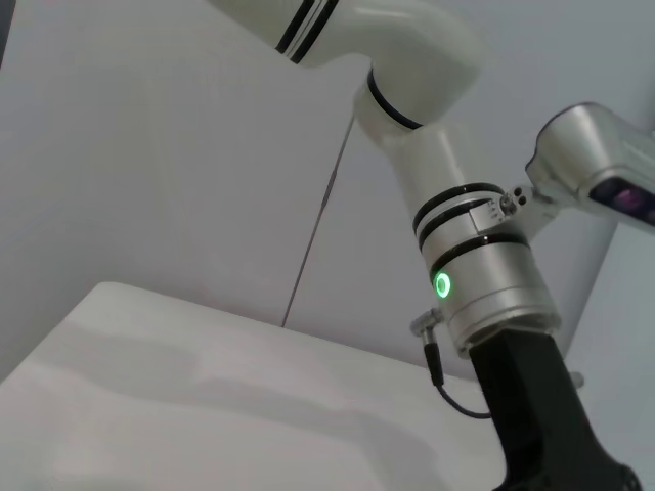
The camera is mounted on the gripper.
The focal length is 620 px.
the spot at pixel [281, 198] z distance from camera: 0.729 m
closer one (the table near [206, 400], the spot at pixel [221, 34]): the table near [206, 400]
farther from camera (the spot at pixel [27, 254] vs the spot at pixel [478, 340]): the spot at pixel [27, 254]
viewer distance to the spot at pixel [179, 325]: 0.637 m
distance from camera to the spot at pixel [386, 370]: 0.728 m
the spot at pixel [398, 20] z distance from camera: 0.367 m
